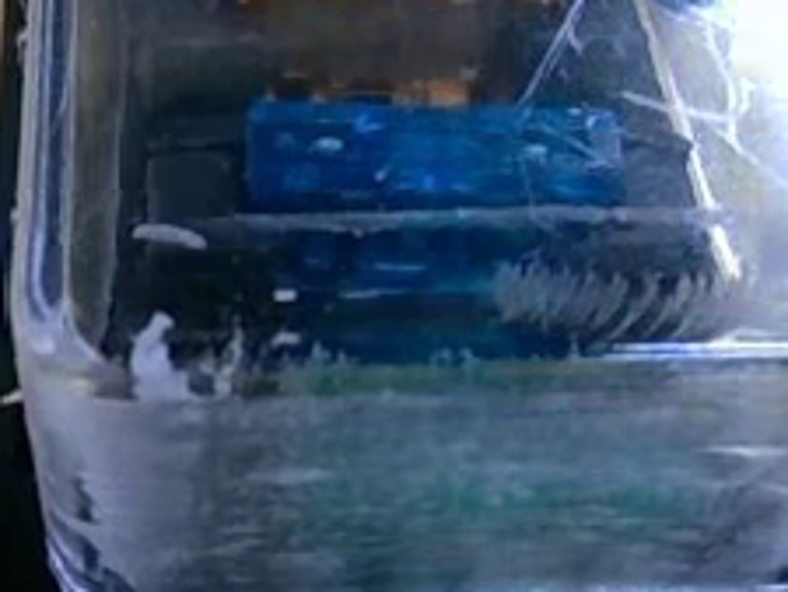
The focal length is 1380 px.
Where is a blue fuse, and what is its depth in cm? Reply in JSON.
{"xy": [320, 155], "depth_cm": 6.3}
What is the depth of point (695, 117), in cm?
6.4
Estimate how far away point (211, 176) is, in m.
0.062
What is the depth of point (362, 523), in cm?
6.3
